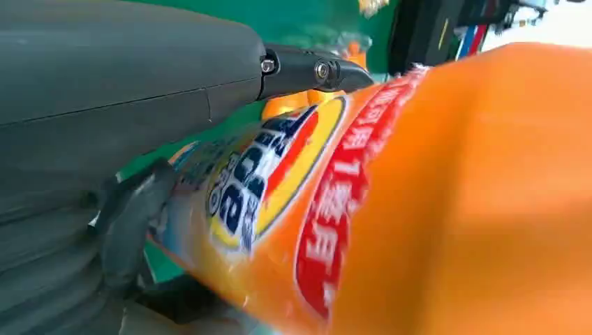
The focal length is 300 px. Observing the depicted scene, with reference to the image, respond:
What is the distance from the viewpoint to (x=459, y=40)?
2368 millimetres

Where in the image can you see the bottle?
(433, 195)

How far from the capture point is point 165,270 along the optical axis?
393mm

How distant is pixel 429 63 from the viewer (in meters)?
0.84

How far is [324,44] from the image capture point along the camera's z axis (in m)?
0.54
